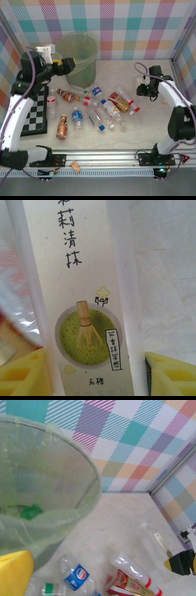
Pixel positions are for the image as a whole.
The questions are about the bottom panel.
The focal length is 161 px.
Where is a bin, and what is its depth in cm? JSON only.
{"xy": [45, 502], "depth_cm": 49.5}
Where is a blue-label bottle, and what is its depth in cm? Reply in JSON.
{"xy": [76, 577], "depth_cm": 40.6}
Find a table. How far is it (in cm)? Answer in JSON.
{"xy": [110, 518], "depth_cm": 67.5}
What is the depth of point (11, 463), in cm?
38.9
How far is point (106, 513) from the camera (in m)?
0.69
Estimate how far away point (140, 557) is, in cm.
61.9
